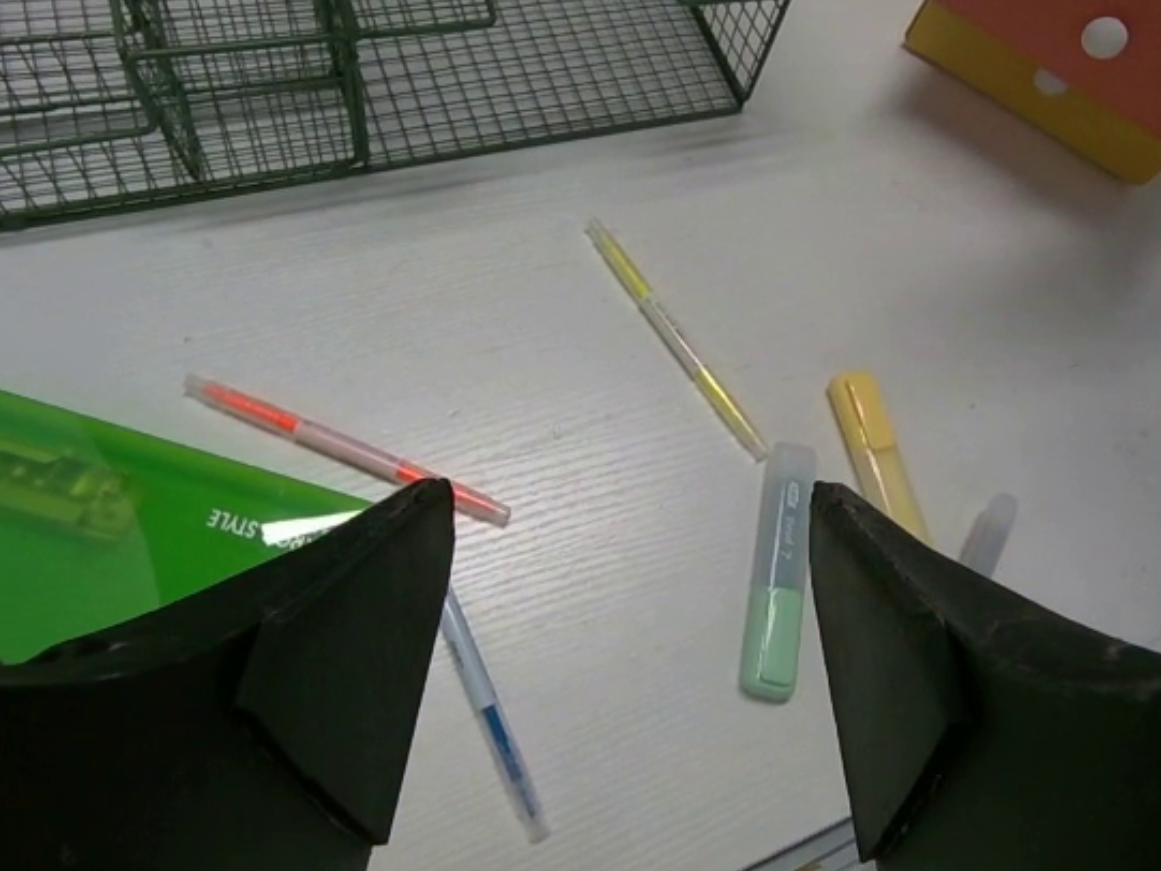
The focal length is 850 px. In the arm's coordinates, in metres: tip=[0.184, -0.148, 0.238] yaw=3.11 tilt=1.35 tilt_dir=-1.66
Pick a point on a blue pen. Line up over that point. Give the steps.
Blue pen: pixel (456, 633)
Going straight down, the gripper lands at: (514, 684)
Offset right in the image ≈ -0.026 m
Offset up in the image ≈ 0.018 m
Image right, in the arm's axes = (cos(yaw), sin(yaw)) = (cos(3.11), sin(3.11)) = (-1.000, 0.032)
Image up, in the arm's axes = (-sin(yaw), cos(yaw)) = (-0.032, -1.000)
Move = offset right × image right + offset up × image up = -0.026 × (-1.000, 0.032) + 0.018 × (-0.032, -1.000) = (0.025, -0.019) m
New position = tip + move = (0.184, -0.148) + (0.025, -0.019) = (0.209, -0.167) m
Length of the move = √(0.025² + (-0.019)²) = 0.031 m
Lined up to begin with (within 0.02 m)? 0.031 ≥ 0.02, so no
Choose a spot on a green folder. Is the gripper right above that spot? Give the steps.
Green folder: pixel (112, 520)
Going straight down, the gripper lands at: (514, 684)
Offset right in the image ≈ -0.165 m
Offset up in the image ≈ 0.054 m
Image right, in the arm's axes = (cos(yaw), sin(yaw)) = (cos(3.11), sin(3.11)) = (-1.000, 0.032)
Image up, in the arm's axes = (-sin(yaw), cos(yaw)) = (-0.032, -1.000)
Move = offset right × image right + offset up × image up = -0.165 × (-1.000, 0.032) + 0.054 × (-0.032, -1.000) = (0.163, -0.059) m
New position = tip + move = (0.184, -0.148) + (0.163, -0.059) = (0.347, -0.207) m
Length of the move = √(0.163² + (-0.059)²) = 0.173 m
Lined up (within 0.02 m)? 0.173 ≥ 0.02, so no
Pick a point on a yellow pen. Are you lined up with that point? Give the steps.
Yellow pen: pixel (604, 241)
Going straight down, the gripper lands at: (514, 684)
Offset right in the image ≈ 0.028 m
Offset up in the image ≈ 0.223 m
Image right, in the arm's axes = (cos(yaw), sin(yaw)) = (cos(3.11), sin(3.11)) = (-1.000, 0.032)
Image up, in the arm's axes = (-sin(yaw), cos(yaw)) = (-0.032, -1.000)
Move = offset right × image right + offset up × image up = 0.028 × (-1.000, 0.032) + 0.223 × (-0.032, -1.000) = (-0.035, -0.222) m
New position = tip + move = (0.184, -0.148) + (-0.035, -0.222) = (0.149, -0.370) m
Length of the move = √((-0.035)² + (-0.222)²) = 0.225 m
Lined up (within 0.02 m)? 0.225 ≥ 0.02, so no
